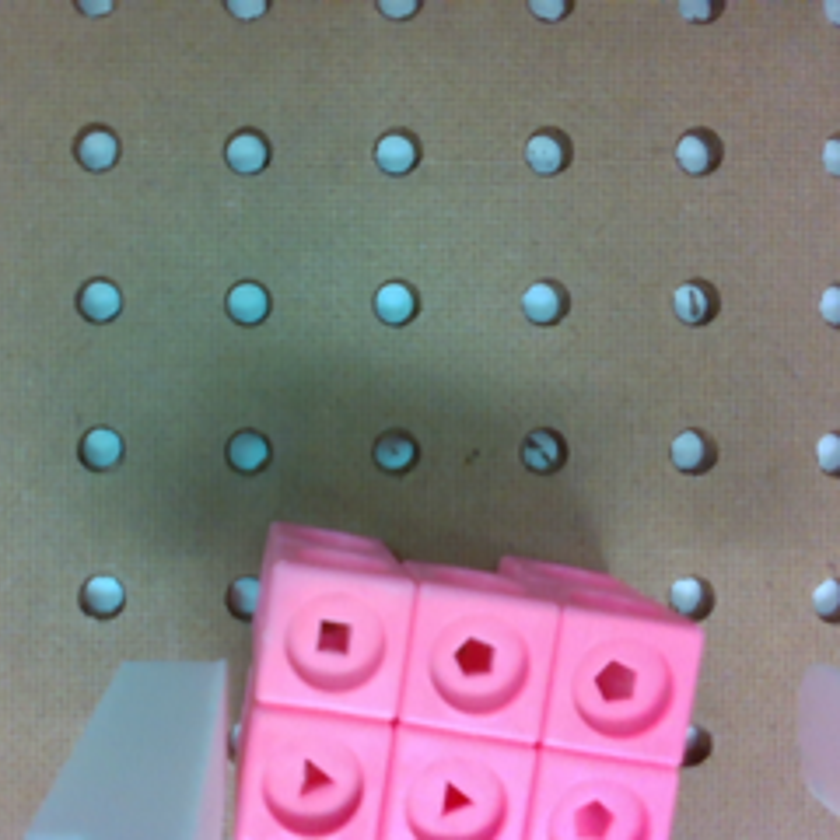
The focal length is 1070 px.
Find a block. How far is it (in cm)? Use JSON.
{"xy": [456, 785], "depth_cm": 14.8}
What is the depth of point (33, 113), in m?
0.180
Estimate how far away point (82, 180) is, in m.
0.180
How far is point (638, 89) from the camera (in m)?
0.182
